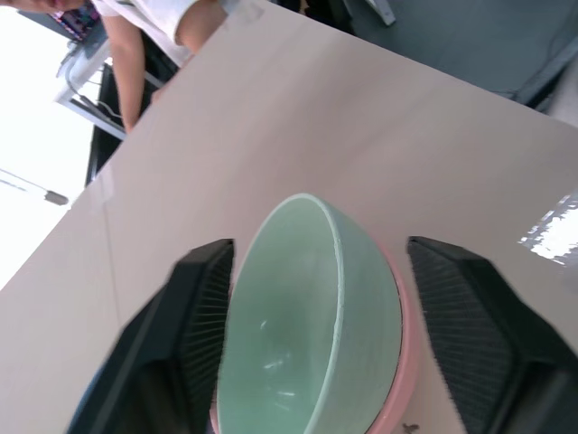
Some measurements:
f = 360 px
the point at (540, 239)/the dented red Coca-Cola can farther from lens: not in this picture
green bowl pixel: (311, 334)
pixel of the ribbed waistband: no ribbed waistband visible
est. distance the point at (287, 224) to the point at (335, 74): 7.5 inches
